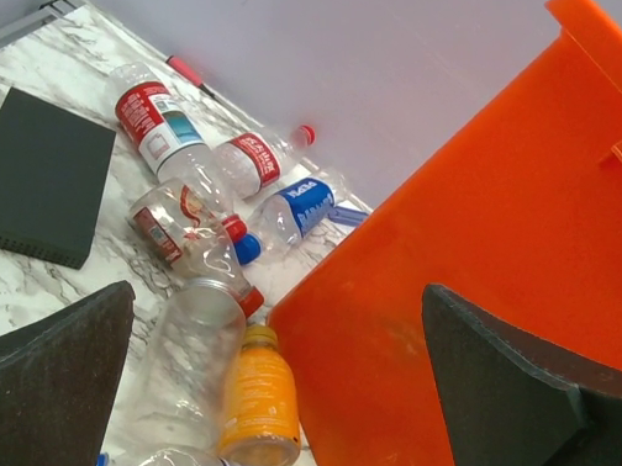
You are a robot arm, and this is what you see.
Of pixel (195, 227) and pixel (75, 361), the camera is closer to pixel (75, 361).
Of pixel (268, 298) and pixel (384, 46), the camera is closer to pixel (268, 298).
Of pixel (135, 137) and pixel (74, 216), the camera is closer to pixel (74, 216).
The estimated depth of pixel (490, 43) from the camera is 62cm.
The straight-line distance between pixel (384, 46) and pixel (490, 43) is 13cm.
